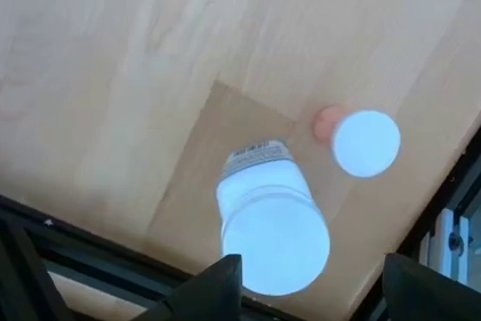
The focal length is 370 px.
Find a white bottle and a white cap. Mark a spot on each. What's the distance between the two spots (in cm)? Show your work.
White bottle: at (274, 223), depth ~ 12.8 cm
White cap: at (366, 139), depth ~ 14.2 cm
Offset across the image ~ 4.7 cm
Depth offset = 14.2 - 12.8 = 1.4 cm
Straight-line distance = sqrt(offset across the image**2 + depth offset**2) = sqrt(4.7**2 + 1.4**2) = 4.9 cm
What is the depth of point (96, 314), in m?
0.230
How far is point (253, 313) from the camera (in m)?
0.224
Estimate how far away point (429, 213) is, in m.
0.224
